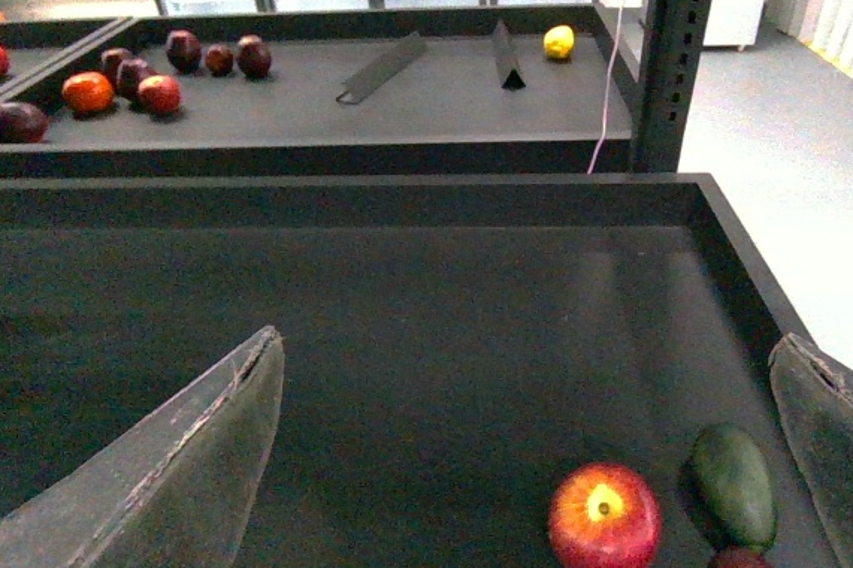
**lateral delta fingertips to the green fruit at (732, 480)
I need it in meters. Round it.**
0.19 meters right

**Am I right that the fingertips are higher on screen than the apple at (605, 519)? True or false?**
true

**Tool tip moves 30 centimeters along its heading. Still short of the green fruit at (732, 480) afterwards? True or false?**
false

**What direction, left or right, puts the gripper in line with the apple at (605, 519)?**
right

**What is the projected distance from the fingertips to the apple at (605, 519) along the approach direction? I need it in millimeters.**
roughly 177 millimeters

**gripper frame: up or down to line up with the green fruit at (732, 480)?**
down

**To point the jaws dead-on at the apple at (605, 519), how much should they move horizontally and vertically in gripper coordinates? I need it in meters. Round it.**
0.08 meters right, 0.32 meters down

